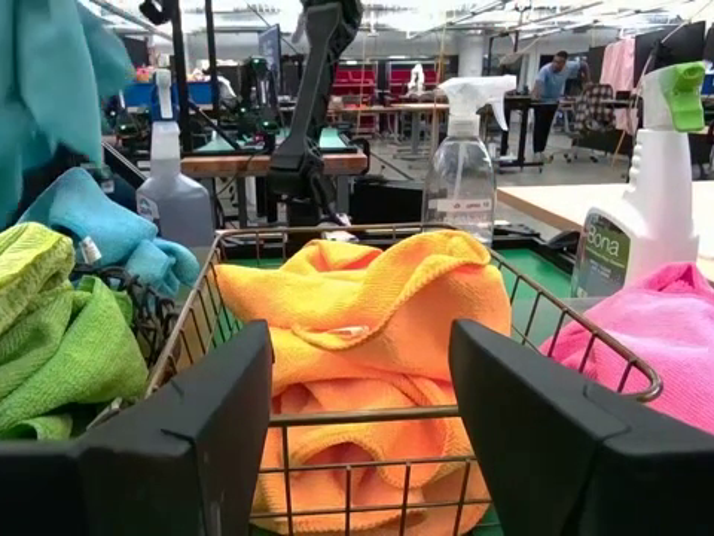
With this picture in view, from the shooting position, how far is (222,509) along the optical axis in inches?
2.67

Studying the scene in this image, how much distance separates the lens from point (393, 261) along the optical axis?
321mm

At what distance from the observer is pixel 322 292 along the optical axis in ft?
1.090

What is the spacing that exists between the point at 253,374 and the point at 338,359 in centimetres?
19.8

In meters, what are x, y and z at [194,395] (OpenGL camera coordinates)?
(-0.024, -0.019, -0.069)

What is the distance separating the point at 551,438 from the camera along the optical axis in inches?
2.79

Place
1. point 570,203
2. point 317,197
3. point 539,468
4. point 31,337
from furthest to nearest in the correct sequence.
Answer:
point 570,203 > point 317,197 > point 31,337 > point 539,468

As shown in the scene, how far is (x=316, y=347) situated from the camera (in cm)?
28.9

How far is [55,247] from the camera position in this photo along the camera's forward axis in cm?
24.3

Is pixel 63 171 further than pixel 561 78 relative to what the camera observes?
No

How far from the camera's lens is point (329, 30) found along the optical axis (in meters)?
0.715

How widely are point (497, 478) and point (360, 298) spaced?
22.5cm

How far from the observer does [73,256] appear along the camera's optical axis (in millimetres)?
267

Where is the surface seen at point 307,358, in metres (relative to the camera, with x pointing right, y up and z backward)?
(-0.030, -0.052, -0.280)

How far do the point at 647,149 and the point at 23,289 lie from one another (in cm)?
49.1

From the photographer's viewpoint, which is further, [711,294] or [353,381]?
[711,294]

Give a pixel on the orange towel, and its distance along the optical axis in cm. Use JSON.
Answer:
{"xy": [353, 352], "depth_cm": 27.9}

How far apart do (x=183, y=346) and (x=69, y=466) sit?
238 millimetres
